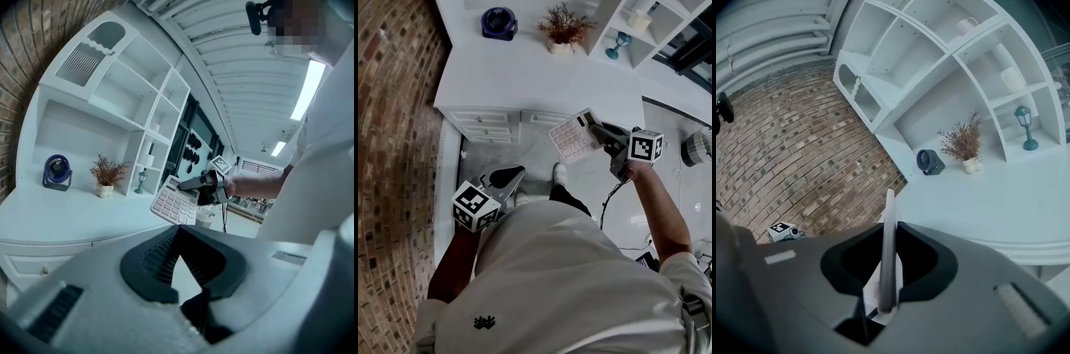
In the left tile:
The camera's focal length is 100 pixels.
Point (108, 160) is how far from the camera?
I'd say 78.8 centimeters.
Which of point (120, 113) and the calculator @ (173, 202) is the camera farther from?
Point (120, 113) is further away.
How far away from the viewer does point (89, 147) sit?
Roughly 63.7 centimeters from the viewpoint.
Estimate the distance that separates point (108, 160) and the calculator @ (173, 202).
About 79.6 centimeters, straight-line.
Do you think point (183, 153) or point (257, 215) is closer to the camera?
Point (183, 153), by the look of it.
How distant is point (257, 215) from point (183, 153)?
approx 417.0 centimeters
